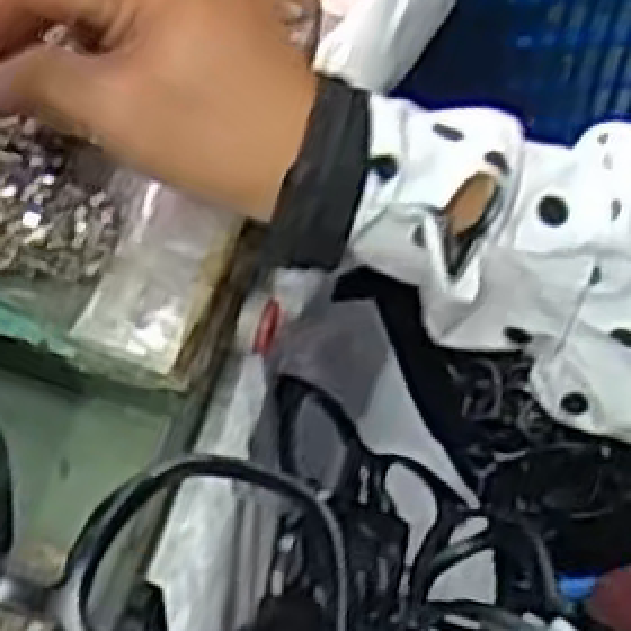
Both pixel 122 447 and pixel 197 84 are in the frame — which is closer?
pixel 197 84

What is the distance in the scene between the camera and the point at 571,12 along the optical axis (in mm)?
1123

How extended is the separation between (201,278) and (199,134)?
0.054 metres

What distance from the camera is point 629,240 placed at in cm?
41.5

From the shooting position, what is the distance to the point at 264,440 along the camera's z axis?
0.528m

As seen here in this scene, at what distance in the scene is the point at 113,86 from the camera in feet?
1.318

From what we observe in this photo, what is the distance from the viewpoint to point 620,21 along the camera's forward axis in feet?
3.728

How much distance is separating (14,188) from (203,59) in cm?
9.8

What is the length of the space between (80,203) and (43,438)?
0.246 ft

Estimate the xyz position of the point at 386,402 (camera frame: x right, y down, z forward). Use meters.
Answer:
(0.041, 0.050, 0.866)

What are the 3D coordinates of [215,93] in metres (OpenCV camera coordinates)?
(-0.028, -0.061, 0.402)

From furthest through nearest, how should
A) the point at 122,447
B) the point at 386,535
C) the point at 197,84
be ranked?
the point at 386,535
the point at 122,447
the point at 197,84

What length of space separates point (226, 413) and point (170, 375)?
0.078 metres

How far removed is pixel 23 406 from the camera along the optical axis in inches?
18.19

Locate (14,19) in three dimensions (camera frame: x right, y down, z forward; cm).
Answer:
(-8.6, -8.5, 41.2)

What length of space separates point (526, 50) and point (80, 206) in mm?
764

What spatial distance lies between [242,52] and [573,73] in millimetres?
843

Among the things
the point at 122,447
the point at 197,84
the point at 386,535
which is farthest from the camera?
the point at 386,535

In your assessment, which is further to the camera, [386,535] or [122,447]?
[386,535]

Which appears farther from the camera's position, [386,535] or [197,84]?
[386,535]

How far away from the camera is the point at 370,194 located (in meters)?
0.407

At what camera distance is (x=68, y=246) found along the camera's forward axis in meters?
0.456

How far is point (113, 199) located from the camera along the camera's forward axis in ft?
1.530
